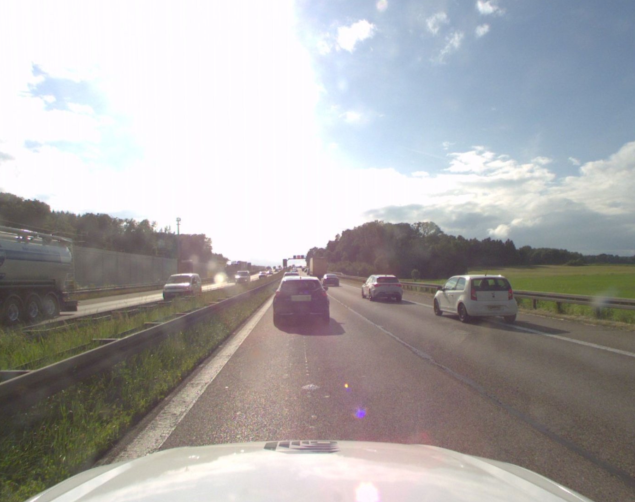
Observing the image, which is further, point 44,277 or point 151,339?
point 44,277

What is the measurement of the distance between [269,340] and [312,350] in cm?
170

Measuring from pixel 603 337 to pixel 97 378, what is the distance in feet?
34.9

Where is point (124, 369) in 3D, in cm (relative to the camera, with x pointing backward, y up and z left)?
(-541, -147, 243)

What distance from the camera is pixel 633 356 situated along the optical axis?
8227 mm

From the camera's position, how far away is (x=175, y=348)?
7078mm

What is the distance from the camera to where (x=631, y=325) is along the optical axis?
12.2 m

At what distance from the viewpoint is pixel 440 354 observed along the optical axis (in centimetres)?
839

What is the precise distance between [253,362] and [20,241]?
14.6 meters

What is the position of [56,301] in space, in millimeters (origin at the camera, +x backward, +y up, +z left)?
(-19326, -2219, 11726)

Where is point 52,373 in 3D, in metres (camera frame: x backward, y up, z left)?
(-3.96, -1.12, 2.45)

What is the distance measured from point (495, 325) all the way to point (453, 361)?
20.4 feet

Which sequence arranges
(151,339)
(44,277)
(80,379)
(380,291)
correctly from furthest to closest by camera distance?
(380,291) → (44,277) → (151,339) → (80,379)

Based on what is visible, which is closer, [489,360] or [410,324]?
[489,360]

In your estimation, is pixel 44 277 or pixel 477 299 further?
pixel 44 277

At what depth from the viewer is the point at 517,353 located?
28.0ft

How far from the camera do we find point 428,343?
9.75 m

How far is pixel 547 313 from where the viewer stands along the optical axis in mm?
15675

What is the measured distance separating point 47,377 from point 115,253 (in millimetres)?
63212

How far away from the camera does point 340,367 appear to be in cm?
717

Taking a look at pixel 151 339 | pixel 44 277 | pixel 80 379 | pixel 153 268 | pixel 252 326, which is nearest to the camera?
pixel 80 379

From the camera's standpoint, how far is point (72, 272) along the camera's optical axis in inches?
829

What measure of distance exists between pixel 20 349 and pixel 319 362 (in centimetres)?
441
